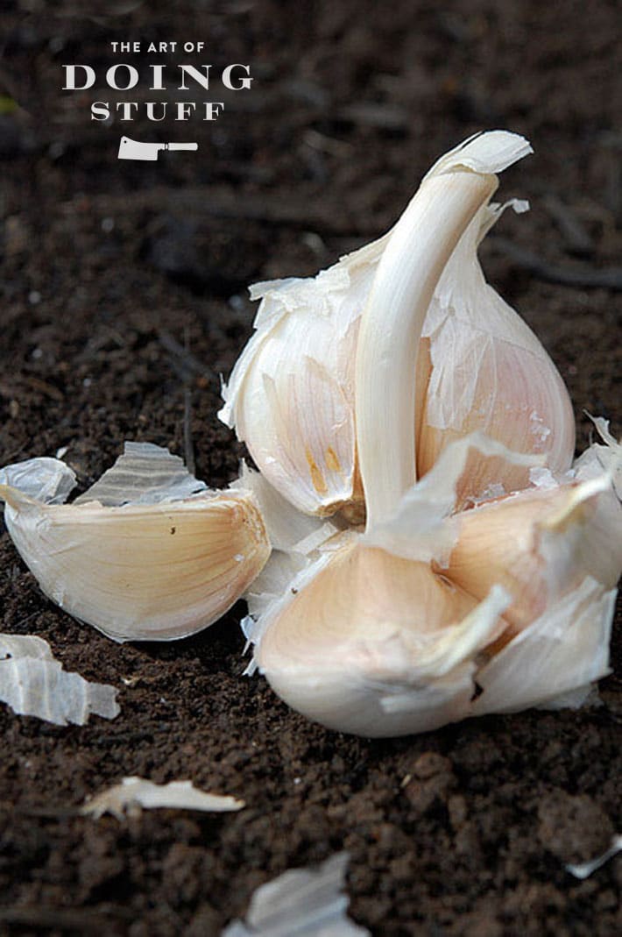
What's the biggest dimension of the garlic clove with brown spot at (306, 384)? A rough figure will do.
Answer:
around 32 millimeters
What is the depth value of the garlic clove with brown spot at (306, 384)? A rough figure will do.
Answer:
Somewhere near 221 millimeters.
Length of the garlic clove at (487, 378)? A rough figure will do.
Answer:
That's around 35 millimeters.
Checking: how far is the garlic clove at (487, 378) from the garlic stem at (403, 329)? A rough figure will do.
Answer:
Around 16 millimeters.
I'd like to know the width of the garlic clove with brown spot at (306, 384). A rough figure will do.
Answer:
That'd be about 17 millimeters.
